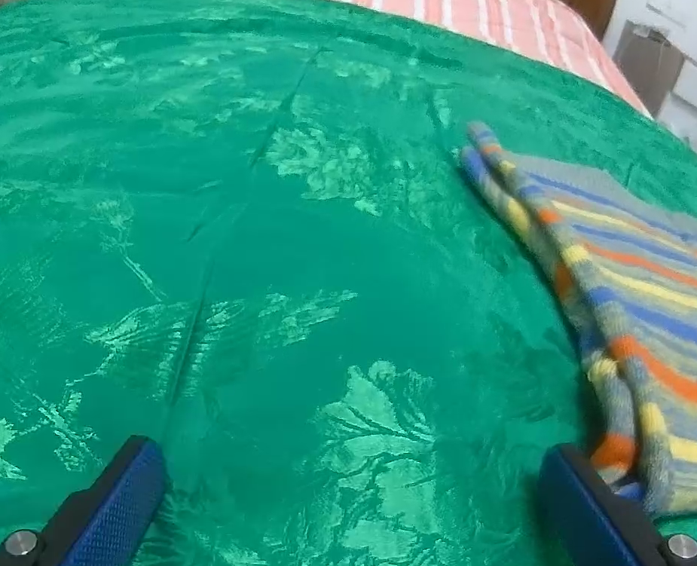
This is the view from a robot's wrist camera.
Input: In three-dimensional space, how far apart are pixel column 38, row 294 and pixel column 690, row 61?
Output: about 182.9 cm
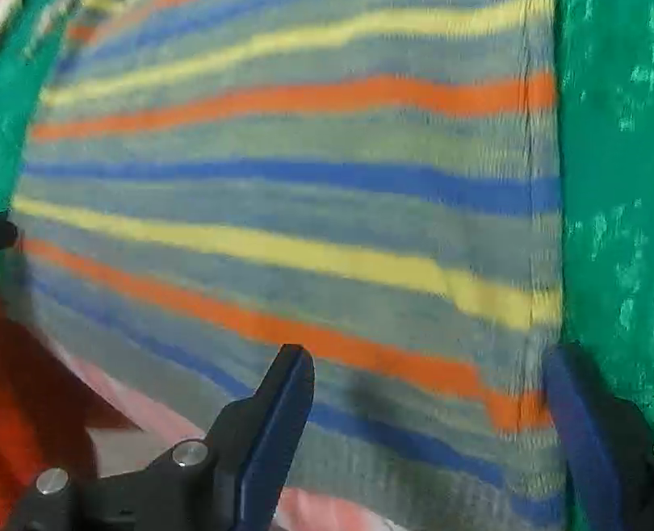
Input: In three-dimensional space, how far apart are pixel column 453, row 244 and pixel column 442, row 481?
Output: about 6.6 cm
